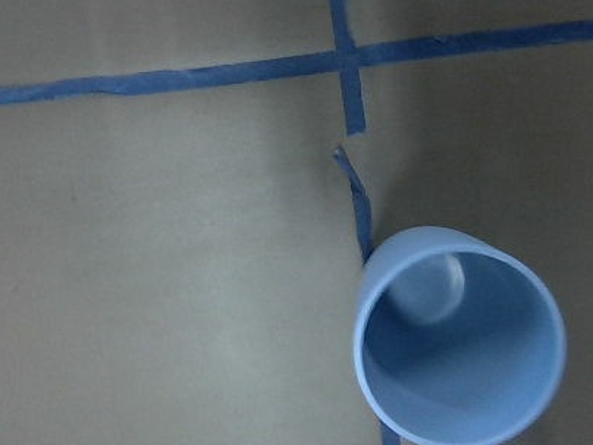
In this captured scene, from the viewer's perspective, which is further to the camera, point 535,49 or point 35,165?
point 35,165

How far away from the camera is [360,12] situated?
0.333m

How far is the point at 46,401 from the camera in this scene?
37.3 centimetres

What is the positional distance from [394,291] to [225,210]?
97mm

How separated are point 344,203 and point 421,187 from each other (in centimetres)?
4.1

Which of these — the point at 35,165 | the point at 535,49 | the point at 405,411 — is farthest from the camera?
the point at 35,165

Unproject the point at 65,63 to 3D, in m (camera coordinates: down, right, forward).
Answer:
(-0.078, -0.114, 0.344)

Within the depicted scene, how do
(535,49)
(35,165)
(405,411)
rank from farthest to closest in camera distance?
(35,165)
(535,49)
(405,411)

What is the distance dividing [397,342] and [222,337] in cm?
9.2

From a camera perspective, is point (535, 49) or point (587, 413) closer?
point (535, 49)

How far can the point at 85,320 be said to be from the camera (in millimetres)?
365

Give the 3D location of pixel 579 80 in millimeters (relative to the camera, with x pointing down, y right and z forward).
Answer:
(-71, 141, 333)

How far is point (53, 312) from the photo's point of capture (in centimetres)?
36.5

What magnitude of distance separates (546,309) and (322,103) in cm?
15.4

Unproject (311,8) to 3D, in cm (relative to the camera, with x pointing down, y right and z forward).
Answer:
(-10.5, 0.8, 33.4)

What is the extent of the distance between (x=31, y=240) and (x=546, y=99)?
0.892ft

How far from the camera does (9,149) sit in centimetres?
35.2

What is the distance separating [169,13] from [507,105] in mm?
173

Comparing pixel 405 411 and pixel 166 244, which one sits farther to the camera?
pixel 166 244

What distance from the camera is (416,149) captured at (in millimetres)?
342

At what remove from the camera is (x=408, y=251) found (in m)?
0.265

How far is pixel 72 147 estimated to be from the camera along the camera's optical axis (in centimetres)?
35.1

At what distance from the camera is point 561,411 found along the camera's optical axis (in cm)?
36.1
